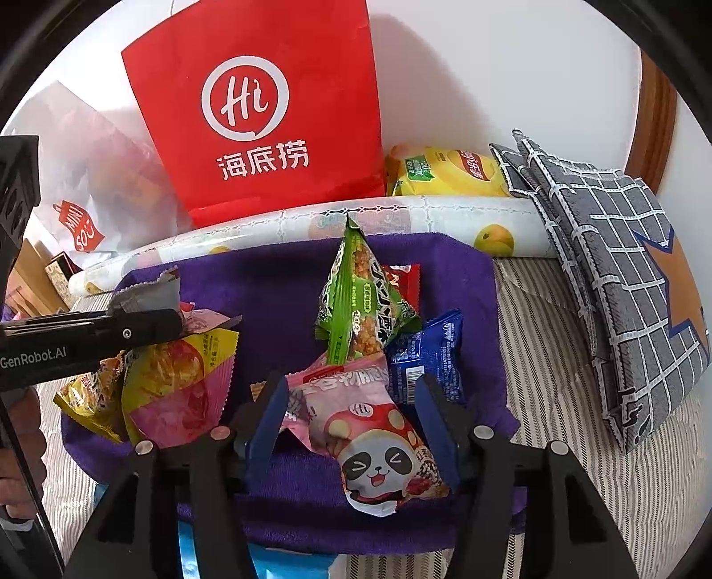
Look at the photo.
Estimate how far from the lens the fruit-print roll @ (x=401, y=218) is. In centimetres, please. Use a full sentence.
Relative to the camera, the fruit-print roll @ (x=401, y=218) sits at a depth of 21.0 centimetres.
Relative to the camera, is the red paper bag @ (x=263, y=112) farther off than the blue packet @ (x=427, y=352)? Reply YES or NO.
YES
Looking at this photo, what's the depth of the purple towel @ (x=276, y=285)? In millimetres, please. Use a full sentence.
In camera coordinates, the purple towel @ (x=276, y=285) has a depth of 228 millimetres.
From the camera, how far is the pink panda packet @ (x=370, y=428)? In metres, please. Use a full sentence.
From the viewpoint of this photo, the pink panda packet @ (x=370, y=428) is 0.110 metres away.
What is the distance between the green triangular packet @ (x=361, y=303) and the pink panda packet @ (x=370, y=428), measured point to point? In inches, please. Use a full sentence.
distance from the green triangular packet @ (x=361, y=303) to the pink panda packet @ (x=370, y=428) is roughly 2.3 inches
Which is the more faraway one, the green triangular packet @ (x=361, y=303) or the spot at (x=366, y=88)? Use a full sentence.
As for the green triangular packet @ (x=361, y=303) and the spot at (x=366, y=88), the farther away is the spot at (x=366, y=88).
